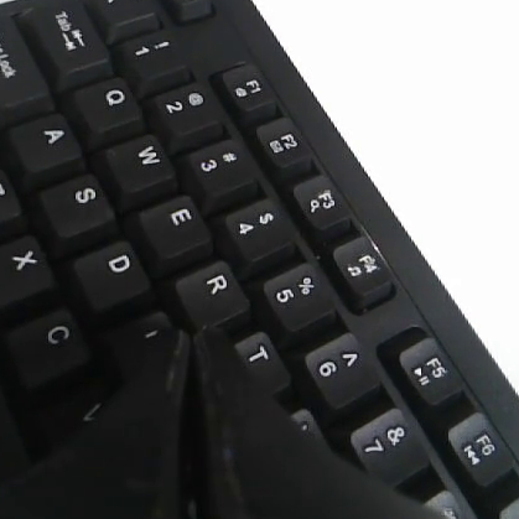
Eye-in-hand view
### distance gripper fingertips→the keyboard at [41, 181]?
2.5 inches

